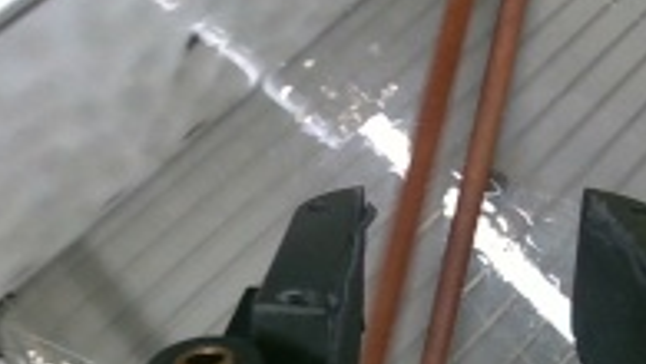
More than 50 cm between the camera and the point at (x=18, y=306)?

no

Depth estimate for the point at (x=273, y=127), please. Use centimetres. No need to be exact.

around 22 cm

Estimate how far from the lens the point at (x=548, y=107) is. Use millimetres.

around 205 mm

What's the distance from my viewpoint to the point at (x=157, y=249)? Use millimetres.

around 207 mm

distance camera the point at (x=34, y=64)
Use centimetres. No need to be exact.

around 16 cm

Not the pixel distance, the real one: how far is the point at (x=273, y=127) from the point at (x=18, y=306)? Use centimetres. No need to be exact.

around 9 cm

